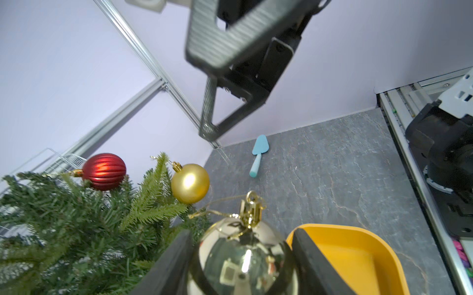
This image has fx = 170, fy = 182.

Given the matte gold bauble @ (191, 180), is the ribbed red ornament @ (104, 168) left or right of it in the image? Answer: Left
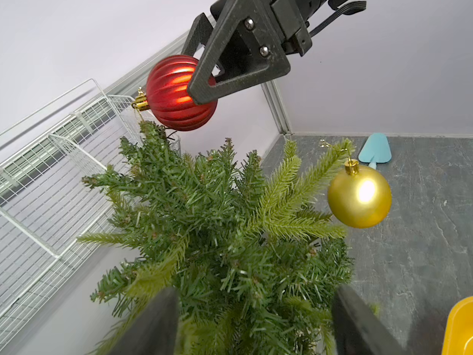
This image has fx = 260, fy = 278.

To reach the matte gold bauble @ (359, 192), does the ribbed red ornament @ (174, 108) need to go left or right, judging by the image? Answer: Right
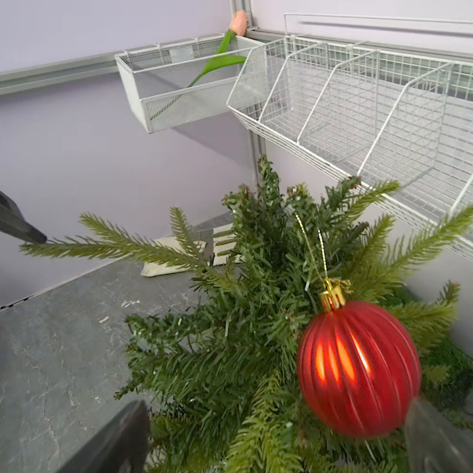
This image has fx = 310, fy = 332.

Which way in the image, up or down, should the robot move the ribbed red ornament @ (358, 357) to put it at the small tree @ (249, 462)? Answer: Down
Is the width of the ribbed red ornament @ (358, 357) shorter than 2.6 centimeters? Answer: Nope
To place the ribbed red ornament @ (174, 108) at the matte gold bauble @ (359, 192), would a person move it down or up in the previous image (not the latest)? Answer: Down
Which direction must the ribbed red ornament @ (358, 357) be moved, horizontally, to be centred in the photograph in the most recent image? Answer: Left
